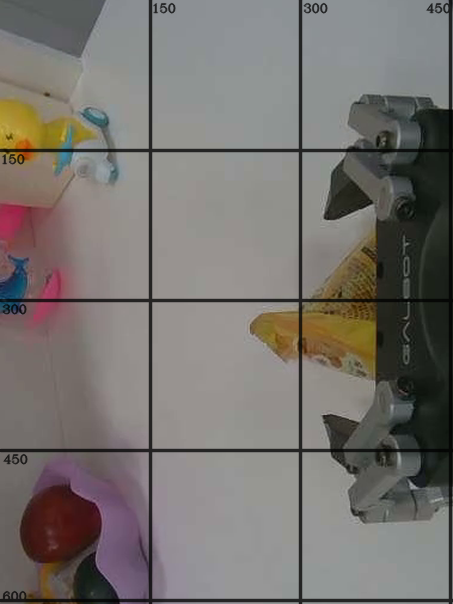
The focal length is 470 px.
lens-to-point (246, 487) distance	32.1 centimetres.
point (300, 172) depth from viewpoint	29.6 centimetres.
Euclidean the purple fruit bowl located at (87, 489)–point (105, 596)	9.3 centimetres.
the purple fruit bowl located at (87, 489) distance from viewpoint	42.3 centimetres.
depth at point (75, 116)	48.8 centimetres.
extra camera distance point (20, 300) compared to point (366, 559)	31.0 centimetres.
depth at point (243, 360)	32.9 centimetres.
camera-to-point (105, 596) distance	39.0 centimetres.
